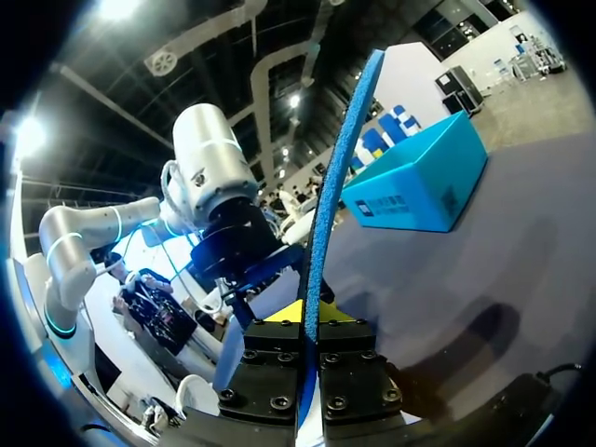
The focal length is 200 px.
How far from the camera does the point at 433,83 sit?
3482 mm

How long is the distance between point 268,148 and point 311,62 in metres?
3.85

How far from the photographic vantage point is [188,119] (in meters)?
0.22

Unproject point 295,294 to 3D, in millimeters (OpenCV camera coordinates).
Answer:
(-45, 194, 556)

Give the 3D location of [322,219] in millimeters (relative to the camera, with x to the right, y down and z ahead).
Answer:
(5, -4, 79)

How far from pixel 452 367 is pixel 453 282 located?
121 millimetres

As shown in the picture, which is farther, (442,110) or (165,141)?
(165,141)

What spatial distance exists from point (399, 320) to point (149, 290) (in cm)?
164.3

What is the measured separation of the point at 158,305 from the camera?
1065mm

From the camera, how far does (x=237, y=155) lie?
235 mm

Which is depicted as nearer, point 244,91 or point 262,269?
point 262,269

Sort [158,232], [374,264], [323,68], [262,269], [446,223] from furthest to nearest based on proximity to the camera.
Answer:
1. [323,68]
2. [158,232]
3. [374,264]
4. [446,223]
5. [262,269]

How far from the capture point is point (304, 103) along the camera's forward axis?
6749 mm

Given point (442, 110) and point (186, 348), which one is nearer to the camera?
point (186, 348)

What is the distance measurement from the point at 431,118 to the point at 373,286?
19.717 ft

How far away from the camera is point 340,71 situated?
5267mm

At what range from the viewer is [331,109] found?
21.848ft

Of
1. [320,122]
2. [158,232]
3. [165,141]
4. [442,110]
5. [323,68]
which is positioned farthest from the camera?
[320,122]

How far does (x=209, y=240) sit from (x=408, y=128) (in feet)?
12.55

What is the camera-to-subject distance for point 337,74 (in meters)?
5.45

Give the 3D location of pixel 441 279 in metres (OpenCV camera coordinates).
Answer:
(0.185, 0.072, 0.227)

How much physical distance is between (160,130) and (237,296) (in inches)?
237.72

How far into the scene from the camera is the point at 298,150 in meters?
7.67
